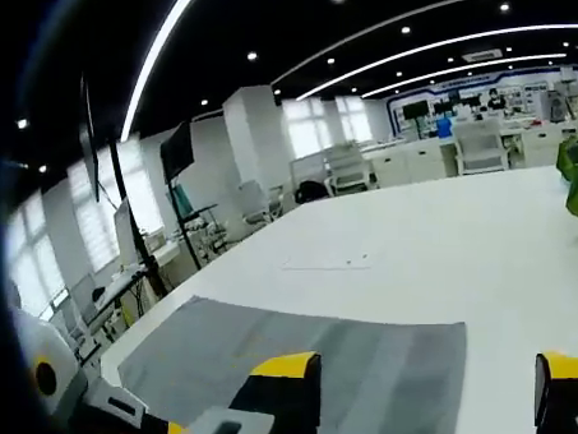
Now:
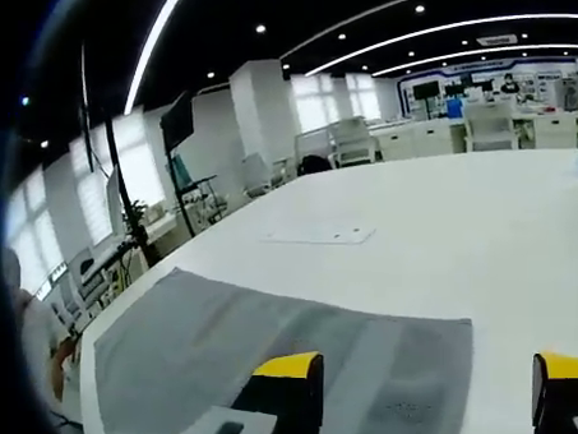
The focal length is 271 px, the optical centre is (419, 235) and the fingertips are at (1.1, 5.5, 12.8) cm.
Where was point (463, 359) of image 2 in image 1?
[460, 354]
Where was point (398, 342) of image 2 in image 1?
[409, 346]
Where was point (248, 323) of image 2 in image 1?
[280, 341]
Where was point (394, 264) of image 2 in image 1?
[400, 284]
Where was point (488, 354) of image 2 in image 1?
[478, 348]
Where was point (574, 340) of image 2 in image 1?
[553, 336]
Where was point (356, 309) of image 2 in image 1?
[372, 321]
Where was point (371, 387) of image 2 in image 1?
[391, 380]
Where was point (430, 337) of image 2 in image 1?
[432, 339]
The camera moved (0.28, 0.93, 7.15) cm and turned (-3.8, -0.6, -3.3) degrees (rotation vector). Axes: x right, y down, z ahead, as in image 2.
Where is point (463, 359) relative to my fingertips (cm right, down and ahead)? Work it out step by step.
Same point in image 1: (460, 354)
Lens distortion: small
With the camera's turn undone = (460, 354) rotated by (3.8, 0.6, 3.3) degrees = (456, 335)
Shift in y = 335 − 359 = -24 px
Pixels from centre = 335 − 235 = 100 px
Depth = (focal length × move down − pixels from centre × move ahead) ÷ shift = (271 × 0.93 − 100 × 7.15) ÷ (-24) = (252.03 − 715) ÷ (-24) = -462.97 ÷ (-24) = 19.3 cm
Right of the camera ≈ 3.4 cm
Down from the camera ≈ 9.6 cm
Offset = (right, down, depth) − fingertips = (3.4, 9.6, 19.3) − (1.1, 5.5, 12.8) = (2.3, 4.1, 6.5) cm
If I closed now, would that point be between the fingertips? no
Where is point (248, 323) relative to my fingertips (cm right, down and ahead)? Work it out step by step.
Same point in image 1: (280, 341)
Lens distortion: too large to triangulate
Depth ≈ 26.0 cm
Right of the camera ≈ -20.3 cm
Down from the camera ≈ 10.4 cm
Offset = (right, down, depth) − fingertips = (-20.3, 10.4, 26.0) − (1.1, 5.5, 12.8) = (-21.4, 4.9, 13.2) cm
If I closed now, would that point be between the fingertips? no
